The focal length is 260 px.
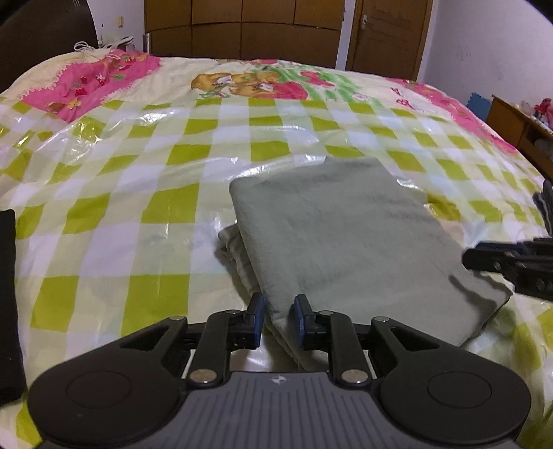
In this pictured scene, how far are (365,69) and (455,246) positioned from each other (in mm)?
2936

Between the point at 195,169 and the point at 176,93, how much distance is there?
45.2 cm

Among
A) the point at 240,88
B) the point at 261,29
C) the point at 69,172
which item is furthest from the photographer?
the point at 261,29

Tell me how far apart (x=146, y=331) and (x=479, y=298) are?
9.43 inches

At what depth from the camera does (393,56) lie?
2.161 meters

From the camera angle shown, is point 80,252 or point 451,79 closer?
point 80,252

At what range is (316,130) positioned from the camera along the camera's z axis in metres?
0.400

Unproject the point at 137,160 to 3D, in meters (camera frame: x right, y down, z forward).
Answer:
(-0.196, -0.110, 0.312)

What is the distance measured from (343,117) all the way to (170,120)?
33.3 centimetres

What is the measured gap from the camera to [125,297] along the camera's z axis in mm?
180

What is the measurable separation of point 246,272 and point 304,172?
0.349 ft

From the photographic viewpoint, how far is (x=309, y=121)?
0.425 meters

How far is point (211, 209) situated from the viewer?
249 mm

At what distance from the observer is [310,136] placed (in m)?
0.383

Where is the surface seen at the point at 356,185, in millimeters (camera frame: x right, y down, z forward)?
(78, -52, 240)

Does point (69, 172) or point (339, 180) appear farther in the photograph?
point (69, 172)

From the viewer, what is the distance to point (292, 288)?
0.537 feet

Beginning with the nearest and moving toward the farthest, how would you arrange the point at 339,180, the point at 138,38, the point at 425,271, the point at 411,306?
the point at 411,306, the point at 425,271, the point at 339,180, the point at 138,38

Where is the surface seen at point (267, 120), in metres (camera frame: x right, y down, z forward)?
(-0.017, -0.206, 0.416)

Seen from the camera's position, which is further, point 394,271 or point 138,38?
point 138,38

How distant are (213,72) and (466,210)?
816mm

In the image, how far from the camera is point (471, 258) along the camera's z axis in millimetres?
185

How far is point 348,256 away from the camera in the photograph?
191mm
